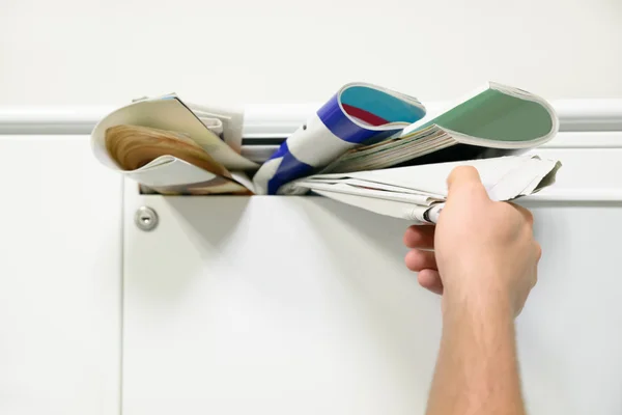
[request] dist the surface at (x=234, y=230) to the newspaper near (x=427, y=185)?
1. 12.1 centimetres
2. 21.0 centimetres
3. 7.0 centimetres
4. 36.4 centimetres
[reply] 2
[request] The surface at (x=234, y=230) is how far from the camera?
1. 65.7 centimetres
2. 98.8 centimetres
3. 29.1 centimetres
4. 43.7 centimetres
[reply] 1
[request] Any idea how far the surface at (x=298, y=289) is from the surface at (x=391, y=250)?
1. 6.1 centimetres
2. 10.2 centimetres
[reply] 2
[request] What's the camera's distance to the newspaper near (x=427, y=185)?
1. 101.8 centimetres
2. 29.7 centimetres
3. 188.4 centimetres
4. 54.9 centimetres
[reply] 4
